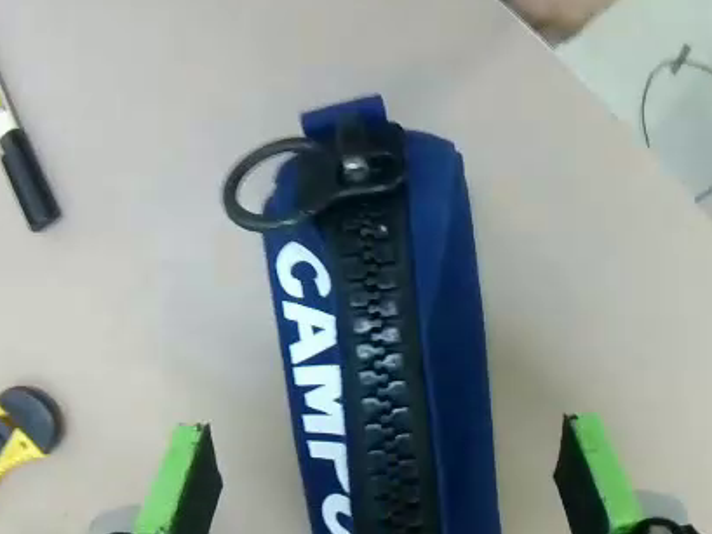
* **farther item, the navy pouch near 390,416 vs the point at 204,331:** the point at 204,331
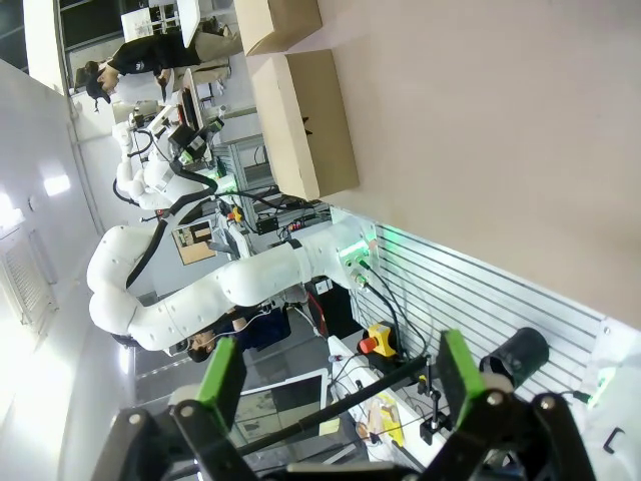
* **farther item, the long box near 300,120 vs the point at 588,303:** the long box near 300,120
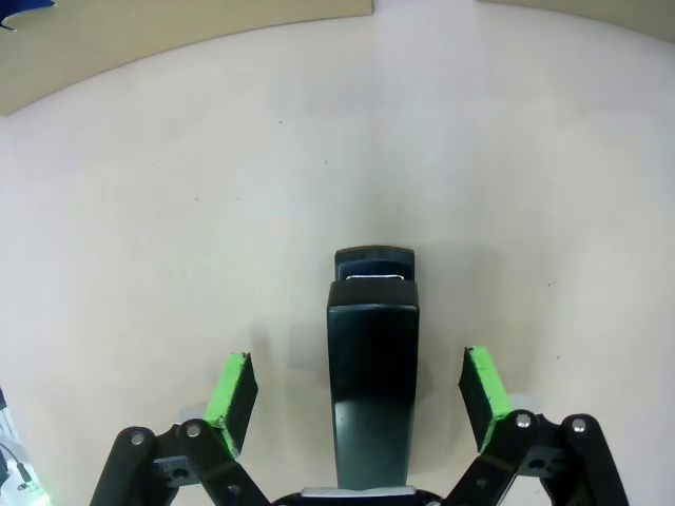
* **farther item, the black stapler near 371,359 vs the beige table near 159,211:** the beige table
